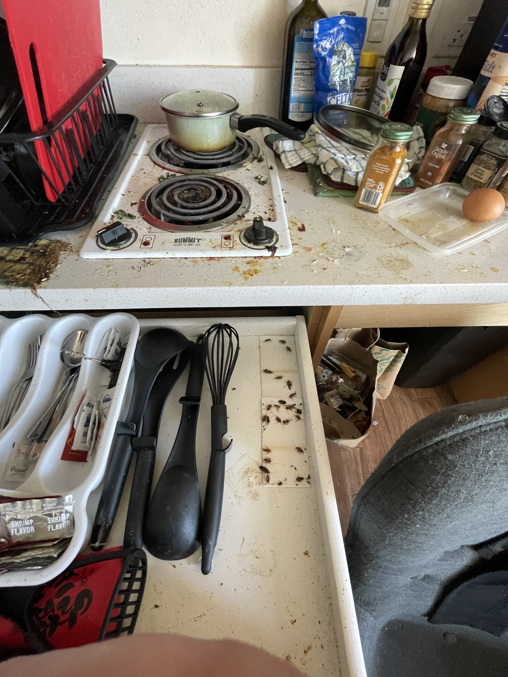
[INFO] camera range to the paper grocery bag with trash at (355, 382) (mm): 915
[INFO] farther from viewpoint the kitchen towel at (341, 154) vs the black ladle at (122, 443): kitchen towel
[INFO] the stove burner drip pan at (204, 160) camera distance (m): 0.722
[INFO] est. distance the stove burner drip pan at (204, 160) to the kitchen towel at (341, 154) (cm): 23.5
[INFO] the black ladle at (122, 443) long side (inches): 12.7
